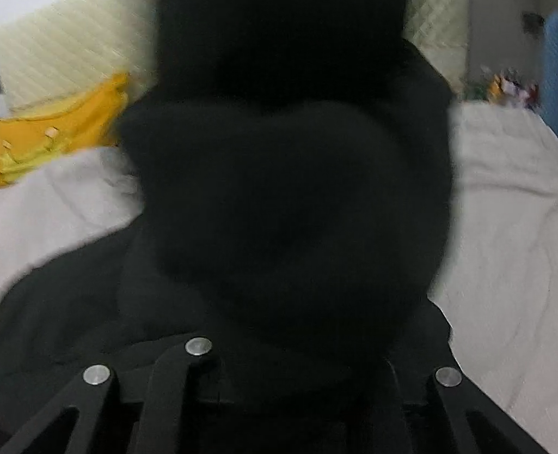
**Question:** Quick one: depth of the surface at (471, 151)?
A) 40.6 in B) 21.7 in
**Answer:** B) 21.7 in

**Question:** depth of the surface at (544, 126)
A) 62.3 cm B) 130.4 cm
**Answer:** A) 62.3 cm

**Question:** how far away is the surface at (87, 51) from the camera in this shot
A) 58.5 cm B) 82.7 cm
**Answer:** B) 82.7 cm

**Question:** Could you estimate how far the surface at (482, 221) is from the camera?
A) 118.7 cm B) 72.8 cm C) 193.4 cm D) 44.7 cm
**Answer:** D) 44.7 cm

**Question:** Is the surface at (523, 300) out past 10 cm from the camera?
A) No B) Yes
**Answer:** B) Yes

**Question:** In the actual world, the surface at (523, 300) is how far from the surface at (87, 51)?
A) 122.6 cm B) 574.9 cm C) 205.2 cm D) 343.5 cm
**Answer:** A) 122.6 cm

